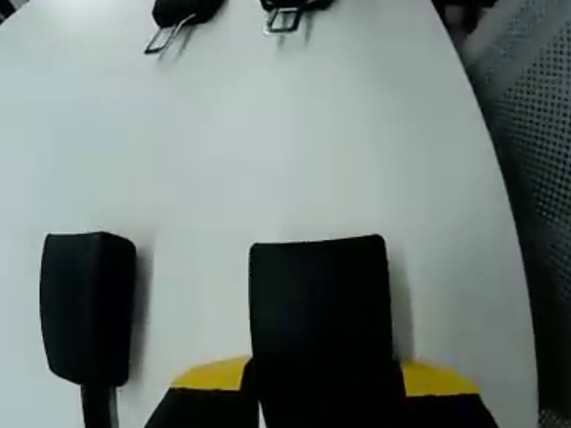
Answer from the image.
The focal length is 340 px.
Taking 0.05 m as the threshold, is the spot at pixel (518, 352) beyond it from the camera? yes
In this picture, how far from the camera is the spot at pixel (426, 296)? about 0.128 m
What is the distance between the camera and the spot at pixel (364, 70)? about 0.174 m
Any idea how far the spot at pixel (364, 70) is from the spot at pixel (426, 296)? about 0.126 m
